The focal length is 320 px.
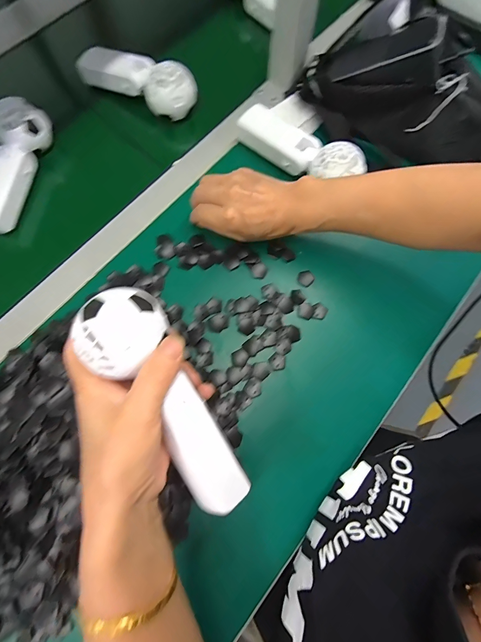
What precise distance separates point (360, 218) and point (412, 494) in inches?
9.19

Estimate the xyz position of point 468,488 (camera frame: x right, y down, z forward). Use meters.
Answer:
(0.139, 0.102, 0.192)

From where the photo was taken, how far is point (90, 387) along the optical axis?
210 mm

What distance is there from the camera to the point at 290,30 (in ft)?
1.299

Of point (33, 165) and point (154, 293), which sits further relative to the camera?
point (33, 165)

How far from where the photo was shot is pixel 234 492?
21.6cm

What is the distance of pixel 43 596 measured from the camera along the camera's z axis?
0.270 m

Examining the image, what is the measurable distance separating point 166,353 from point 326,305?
0.706 feet

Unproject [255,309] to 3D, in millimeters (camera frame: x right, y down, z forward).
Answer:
(17, -13, 357)

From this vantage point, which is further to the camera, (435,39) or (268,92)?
(268,92)

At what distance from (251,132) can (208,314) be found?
0.238m

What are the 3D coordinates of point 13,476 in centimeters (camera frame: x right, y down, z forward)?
(-19.8, 13.6, 27.5)

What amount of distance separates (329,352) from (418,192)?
171mm

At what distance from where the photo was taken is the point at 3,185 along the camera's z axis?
384mm

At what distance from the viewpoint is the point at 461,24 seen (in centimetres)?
47.6

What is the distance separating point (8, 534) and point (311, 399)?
29.7 cm

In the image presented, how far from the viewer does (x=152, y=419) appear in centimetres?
19.4

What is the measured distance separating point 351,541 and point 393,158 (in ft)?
1.431

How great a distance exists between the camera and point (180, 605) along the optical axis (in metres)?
0.223

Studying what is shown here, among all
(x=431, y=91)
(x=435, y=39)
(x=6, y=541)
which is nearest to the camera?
(x=6, y=541)

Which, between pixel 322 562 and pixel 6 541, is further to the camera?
pixel 6 541

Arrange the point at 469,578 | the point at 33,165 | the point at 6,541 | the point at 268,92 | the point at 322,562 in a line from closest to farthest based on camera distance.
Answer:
the point at 469,578 < the point at 322,562 < the point at 6,541 < the point at 33,165 < the point at 268,92

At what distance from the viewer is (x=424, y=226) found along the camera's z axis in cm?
27.8
